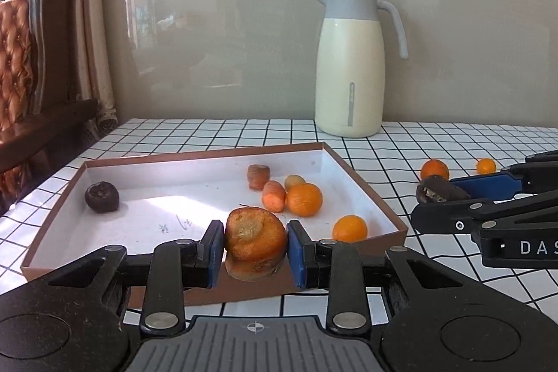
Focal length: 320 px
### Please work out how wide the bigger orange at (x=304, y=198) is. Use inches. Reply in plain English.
To fit around the bigger orange at (x=304, y=198), the fingers should spread 1.5 in.

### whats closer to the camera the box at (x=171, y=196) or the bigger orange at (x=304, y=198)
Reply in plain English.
For the box at (x=171, y=196) versus the bigger orange at (x=304, y=198), closer to the camera is the bigger orange.

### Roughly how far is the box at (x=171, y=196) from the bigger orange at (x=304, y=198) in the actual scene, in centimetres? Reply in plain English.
The real-world distance between the box at (x=171, y=196) and the bigger orange at (x=304, y=198) is approximately 16.5 cm.

